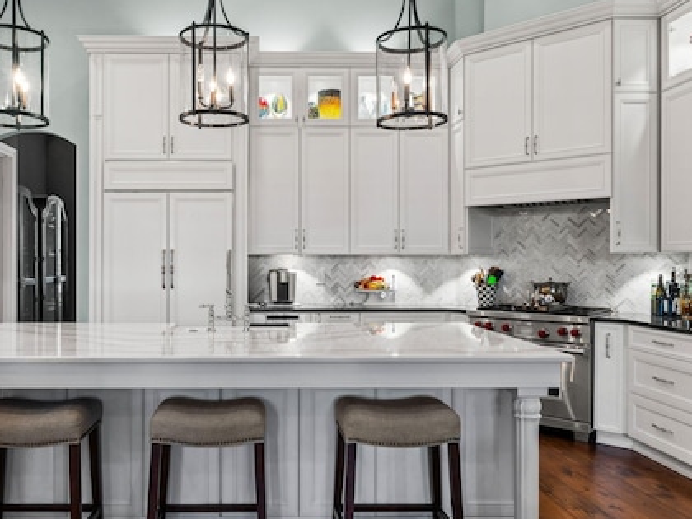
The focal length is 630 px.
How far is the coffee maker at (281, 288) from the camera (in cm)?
537.5
